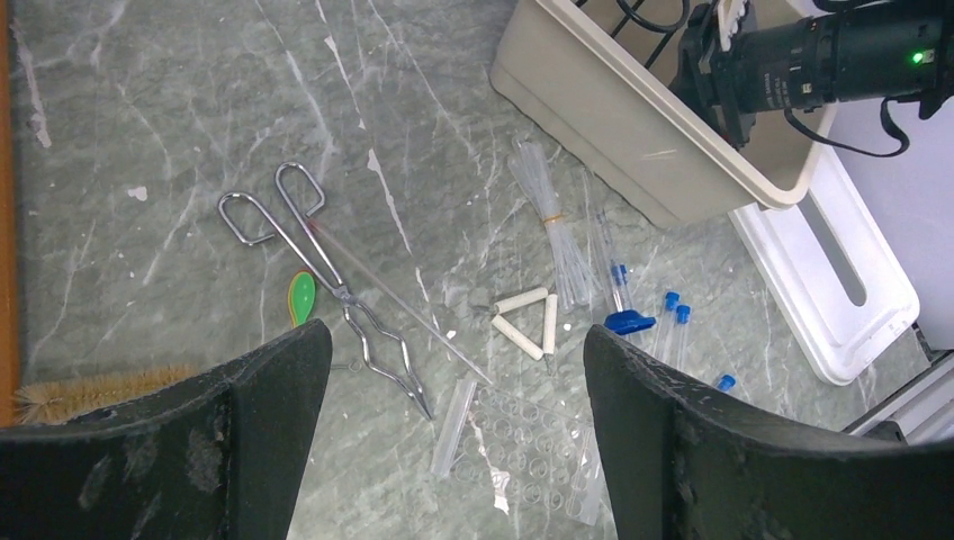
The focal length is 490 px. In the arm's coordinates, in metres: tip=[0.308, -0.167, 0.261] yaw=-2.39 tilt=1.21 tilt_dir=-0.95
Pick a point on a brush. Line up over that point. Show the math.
Brush: pixel (96, 392)
Where the gripper would land: (358, 384)
Offset right in the picture: about -0.164 m
Offset up in the picture: about -0.013 m
Picture right, in the arm's axes = (cos(yaw), sin(yaw)) = (cos(-2.39), sin(-2.39)) = (-0.731, -0.683)
Picture up, in the arm's axes = (-sin(yaw), cos(yaw)) = (0.683, -0.731)
Move = offset right * picture right + offset up * picture up = -0.164 * (-0.731, -0.683) + (-0.013) * (0.683, -0.731) = (0.111, 0.122) m
Goal = tip + move = (0.308, -0.167) + (0.111, 0.122) = (0.419, -0.045) m
Length of the move = sqrt(0.111^2 + 0.122^2) = 0.165 m
Lined up to begin with (within 0.02 m)? 0.165 >= 0.02, so no
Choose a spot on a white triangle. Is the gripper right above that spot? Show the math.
White triangle: pixel (527, 322)
Where the gripper would land: (358, 384)
Offset right in the picture: about 0.144 m
Offset up in the picture: about 0.059 m
Picture right, in the arm's axes = (cos(yaw), sin(yaw)) = (cos(-2.39), sin(-2.39)) = (-0.731, -0.683)
Picture up, in the arm's axes = (-sin(yaw), cos(yaw)) = (0.683, -0.731)
Move = offset right * picture right + offset up * picture up = 0.144 * (-0.731, -0.683) + 0.059 * (0.683, -0.731) = (-0.065, -0.141) m
Goal = tip + move = (0.308, -0.167) + (-0.065, -0.141) = (0.243, -0.308) m
Length of the move = sqrt((-0.065)^2 + (-0.141)^2) = 0.155 m
Lined up (within 0.02 m)? 0.155 >= 0.02, so no
